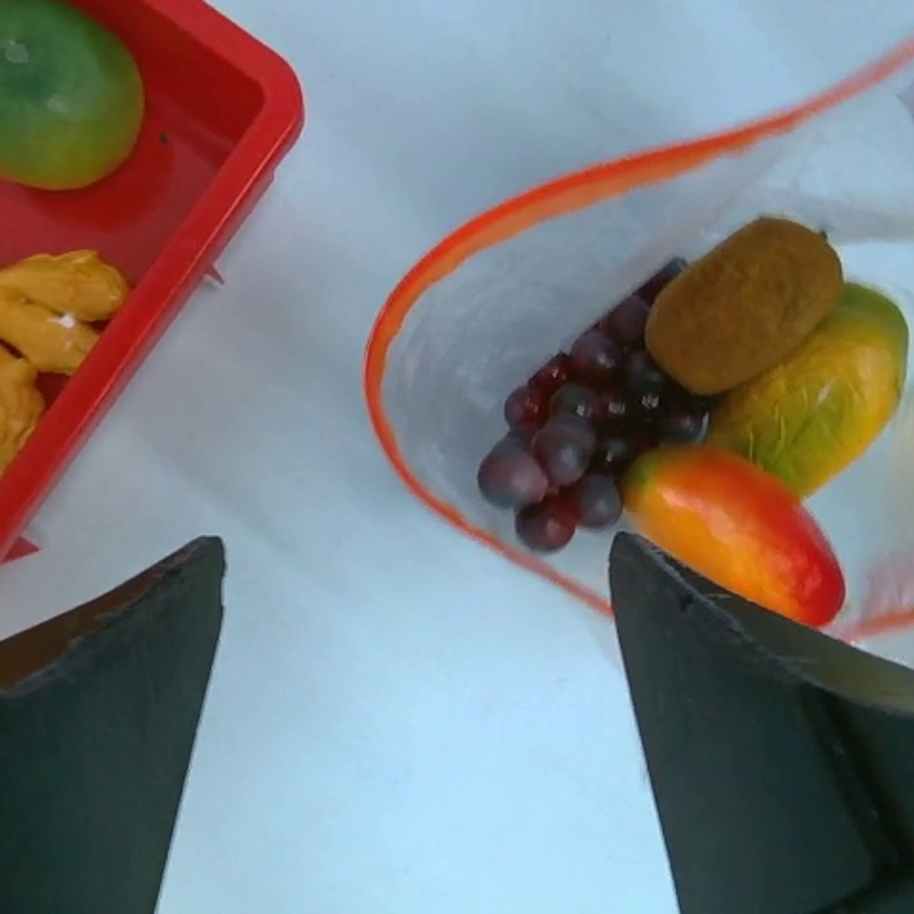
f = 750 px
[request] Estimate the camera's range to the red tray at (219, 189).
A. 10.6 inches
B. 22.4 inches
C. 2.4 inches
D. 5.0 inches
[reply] A. 10.6 inches
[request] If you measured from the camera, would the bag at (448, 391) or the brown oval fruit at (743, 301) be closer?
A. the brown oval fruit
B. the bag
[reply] A. the brown oval fruit
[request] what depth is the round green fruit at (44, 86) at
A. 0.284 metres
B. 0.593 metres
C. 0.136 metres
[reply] A. 0.284 metres
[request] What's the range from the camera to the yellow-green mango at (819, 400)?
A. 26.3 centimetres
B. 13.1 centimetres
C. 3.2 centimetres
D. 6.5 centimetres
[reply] A. 26.3 centimetres
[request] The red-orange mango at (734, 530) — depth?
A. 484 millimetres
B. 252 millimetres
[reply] B. 252 millimetres
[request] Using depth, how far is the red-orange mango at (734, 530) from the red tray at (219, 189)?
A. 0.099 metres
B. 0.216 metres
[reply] B. 0.216 metres
